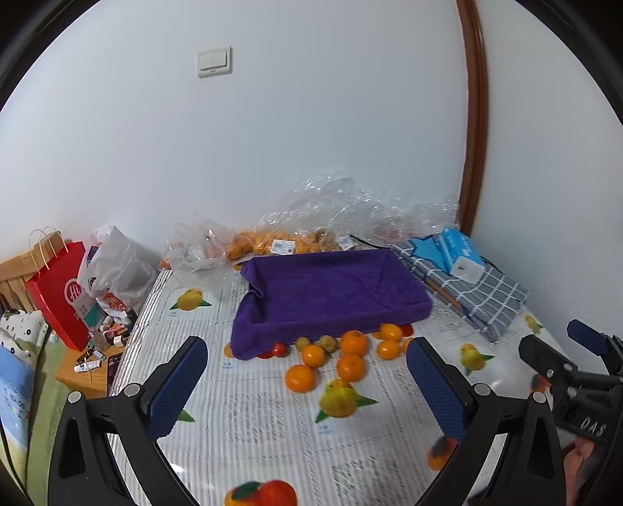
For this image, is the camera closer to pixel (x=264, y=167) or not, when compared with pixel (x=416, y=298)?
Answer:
No
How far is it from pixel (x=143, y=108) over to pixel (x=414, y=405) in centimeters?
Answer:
86
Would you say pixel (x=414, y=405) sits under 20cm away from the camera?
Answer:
No
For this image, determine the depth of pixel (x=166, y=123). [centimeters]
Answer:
45
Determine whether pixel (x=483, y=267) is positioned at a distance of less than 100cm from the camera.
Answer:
Yes
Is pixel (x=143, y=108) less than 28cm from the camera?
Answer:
No
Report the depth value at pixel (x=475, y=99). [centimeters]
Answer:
48
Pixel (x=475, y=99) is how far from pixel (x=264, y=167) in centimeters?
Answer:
73
